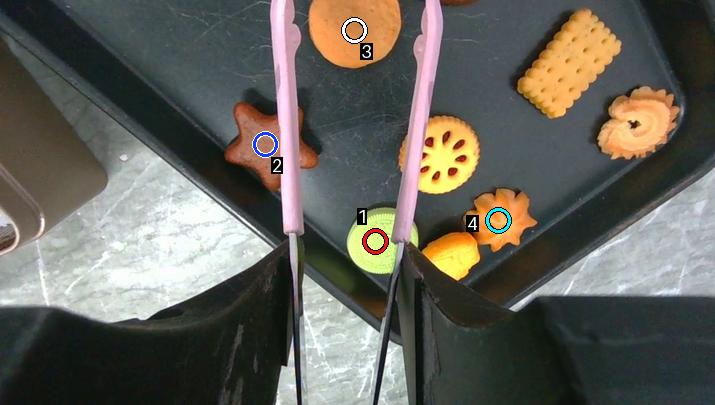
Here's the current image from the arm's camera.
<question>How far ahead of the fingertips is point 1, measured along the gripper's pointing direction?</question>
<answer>4.4 centimetres</answer>
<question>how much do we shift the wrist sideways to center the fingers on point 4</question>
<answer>8.7 centimetres right</answer>
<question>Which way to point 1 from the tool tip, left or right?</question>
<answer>right</answer>
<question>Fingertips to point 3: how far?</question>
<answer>10.3 centimetres</answer>
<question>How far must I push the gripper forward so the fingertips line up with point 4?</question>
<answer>5.2 centimetres</answer>
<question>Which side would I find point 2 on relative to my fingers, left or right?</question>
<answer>left</answer>
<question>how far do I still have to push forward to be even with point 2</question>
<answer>6.2 centimetres</answer>
